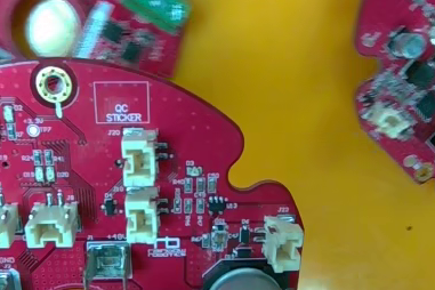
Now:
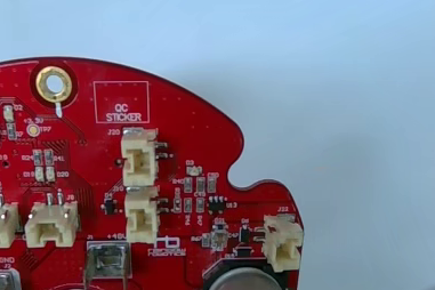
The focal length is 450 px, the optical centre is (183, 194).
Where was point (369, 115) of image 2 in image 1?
out of view
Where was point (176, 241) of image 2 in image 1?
moved
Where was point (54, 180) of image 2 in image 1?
moved
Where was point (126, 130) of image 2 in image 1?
moved
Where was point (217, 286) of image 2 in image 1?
moved
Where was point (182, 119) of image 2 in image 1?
moved
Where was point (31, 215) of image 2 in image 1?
moved
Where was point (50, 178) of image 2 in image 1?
moved
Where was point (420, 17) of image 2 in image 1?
out of view
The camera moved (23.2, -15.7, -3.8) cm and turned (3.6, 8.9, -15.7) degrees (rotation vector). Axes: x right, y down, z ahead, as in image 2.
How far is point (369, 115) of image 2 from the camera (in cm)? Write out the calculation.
Match in image 1: out of view, so can't triangulate
Depth ~ 15.9 cm
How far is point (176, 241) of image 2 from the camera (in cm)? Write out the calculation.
Match in image 1: it moved, so can't triangulate
Depth ~ 9.5 cm
